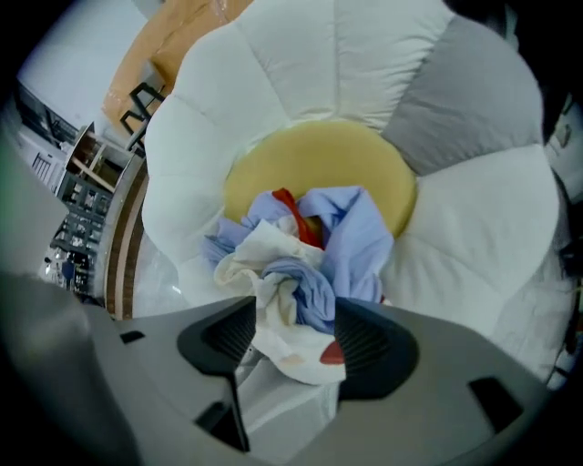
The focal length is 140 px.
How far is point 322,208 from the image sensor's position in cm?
14.7

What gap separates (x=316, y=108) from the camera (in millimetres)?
218

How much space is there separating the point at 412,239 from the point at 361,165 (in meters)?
0.122

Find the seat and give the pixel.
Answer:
(473, 228)

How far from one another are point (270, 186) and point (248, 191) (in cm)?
4.1

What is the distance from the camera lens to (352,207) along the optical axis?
0.134m

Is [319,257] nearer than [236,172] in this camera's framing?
Yes

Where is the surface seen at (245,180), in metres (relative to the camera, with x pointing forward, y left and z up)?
(0.228, 0.085, 0.087)

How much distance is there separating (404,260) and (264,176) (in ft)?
0.761

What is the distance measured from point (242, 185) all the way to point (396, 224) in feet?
0.800

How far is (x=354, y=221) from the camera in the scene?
0.424 feet

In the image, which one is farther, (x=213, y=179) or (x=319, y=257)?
(x=213, y=179)

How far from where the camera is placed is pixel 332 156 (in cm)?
19.1

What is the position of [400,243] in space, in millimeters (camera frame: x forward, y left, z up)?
(141, -130, -17)

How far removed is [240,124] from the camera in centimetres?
22.7

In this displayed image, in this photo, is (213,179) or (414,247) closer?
(414,247)

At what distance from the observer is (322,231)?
157 mm

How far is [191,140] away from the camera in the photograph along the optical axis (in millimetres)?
199
